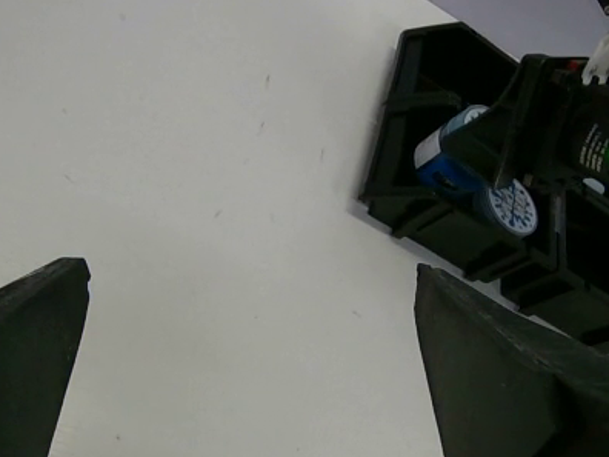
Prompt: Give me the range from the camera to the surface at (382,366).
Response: 50.3 centimeters

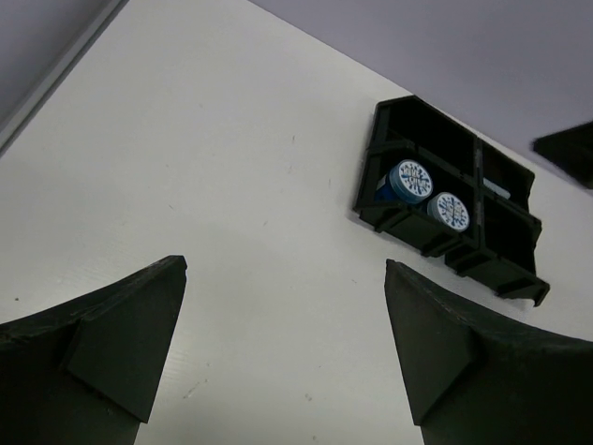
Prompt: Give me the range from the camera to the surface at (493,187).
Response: 69.5 centimeters

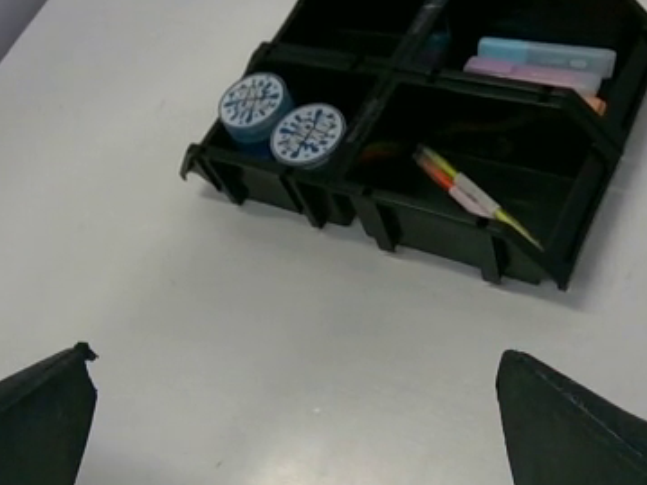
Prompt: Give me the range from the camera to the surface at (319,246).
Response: 59.9 centimeters

